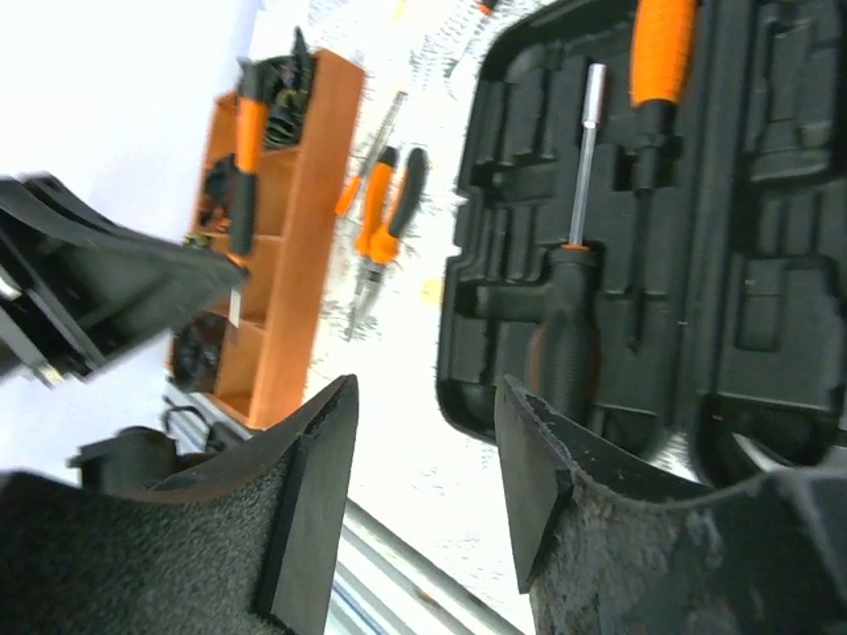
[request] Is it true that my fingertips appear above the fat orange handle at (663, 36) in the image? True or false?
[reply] false
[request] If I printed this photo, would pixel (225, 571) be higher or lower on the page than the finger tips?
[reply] lower
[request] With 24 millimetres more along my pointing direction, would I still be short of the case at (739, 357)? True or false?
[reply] true
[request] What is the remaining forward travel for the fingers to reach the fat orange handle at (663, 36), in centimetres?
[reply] approximately 17.7 centimetres
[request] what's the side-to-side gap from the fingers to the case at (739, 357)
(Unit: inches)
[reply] right: 4.9 inches
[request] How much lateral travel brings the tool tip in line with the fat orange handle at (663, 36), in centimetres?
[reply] right: 11.1 centimetres
